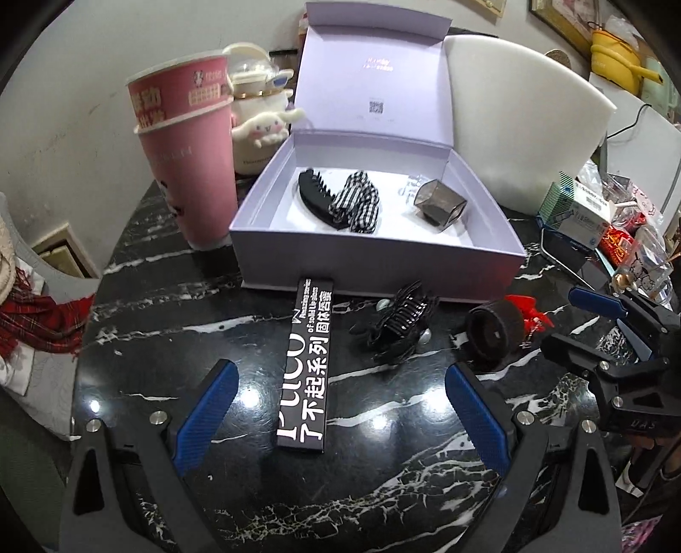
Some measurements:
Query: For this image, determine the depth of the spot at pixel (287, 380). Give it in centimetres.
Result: 14
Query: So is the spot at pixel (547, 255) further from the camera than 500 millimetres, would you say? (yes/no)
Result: no
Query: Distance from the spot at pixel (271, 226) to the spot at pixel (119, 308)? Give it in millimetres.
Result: 177
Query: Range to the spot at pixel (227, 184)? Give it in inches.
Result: 8
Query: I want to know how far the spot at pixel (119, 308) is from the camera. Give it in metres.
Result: 0.18
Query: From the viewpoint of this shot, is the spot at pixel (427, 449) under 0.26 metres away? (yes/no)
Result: yes
